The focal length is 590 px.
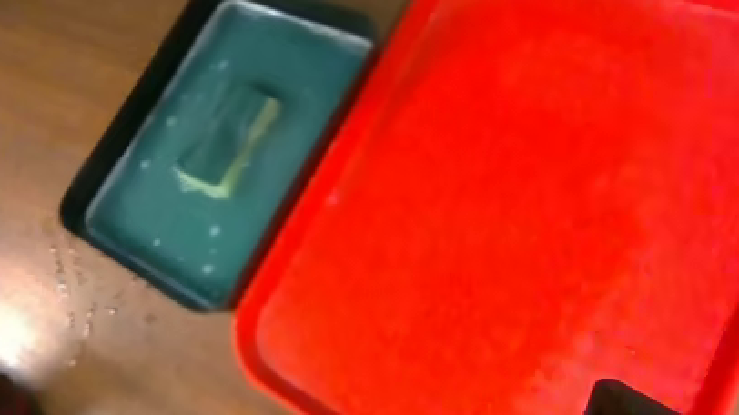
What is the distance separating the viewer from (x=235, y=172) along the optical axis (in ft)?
1.60

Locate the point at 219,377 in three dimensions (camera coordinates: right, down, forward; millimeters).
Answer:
(-115, 130, 444)

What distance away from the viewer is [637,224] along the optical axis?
42.2 cm

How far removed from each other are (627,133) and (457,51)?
142 mm

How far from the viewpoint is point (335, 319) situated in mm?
439

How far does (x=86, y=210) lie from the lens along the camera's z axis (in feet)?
1.65

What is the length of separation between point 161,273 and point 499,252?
268 mm

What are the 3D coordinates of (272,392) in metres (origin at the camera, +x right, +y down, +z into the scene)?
(-0.071, 0.132, 0.422)

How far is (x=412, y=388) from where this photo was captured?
1.360 feet

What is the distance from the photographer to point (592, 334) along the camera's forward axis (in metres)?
0.41

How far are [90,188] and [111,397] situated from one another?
18.2 centimetres

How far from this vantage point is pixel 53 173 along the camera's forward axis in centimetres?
54.0

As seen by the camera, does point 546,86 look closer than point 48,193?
Yes

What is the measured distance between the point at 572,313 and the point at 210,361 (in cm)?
26.4

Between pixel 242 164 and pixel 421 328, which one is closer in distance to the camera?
pixel 421 328

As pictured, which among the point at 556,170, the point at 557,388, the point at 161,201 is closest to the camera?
the point at 557,388

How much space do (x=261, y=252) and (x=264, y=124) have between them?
0.11 metres

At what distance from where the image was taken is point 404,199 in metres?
0.46

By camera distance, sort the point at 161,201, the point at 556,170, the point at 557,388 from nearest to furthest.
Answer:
1. the point at 557,388
2. the point at 556,170
3. the point at 161,201

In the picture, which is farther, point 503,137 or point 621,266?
point 503,137

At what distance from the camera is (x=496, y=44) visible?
0.49 m

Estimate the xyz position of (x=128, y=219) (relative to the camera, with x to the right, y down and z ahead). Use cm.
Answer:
(-21.4, 1.1, 50.1)

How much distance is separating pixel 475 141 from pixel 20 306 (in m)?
0.42
